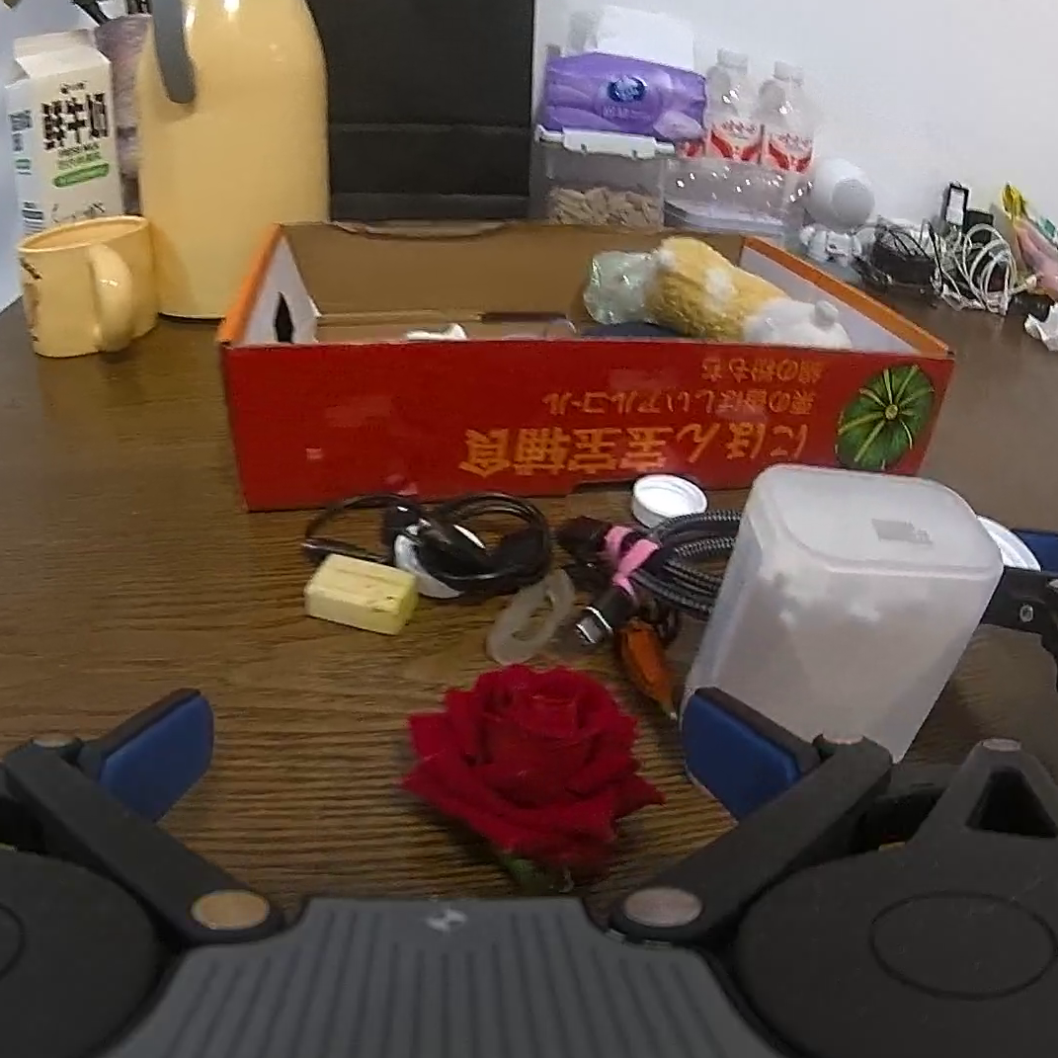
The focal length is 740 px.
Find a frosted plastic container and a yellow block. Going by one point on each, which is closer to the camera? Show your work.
Frosted plastic container: at (841, 610), depth ≈ 13.7 cm
Yellow block: at (362, 595), depth ≈ 23.0 cm
Comparison: 13.7 < 23.0
Closer to the camera: frosted plastic container
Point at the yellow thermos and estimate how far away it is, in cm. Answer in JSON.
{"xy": [233, 130], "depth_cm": 41.6}
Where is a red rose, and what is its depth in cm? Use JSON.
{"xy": [531, 763], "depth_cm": 15.1}
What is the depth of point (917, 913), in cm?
5.1
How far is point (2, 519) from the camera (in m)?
0.281
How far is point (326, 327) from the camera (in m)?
0.462
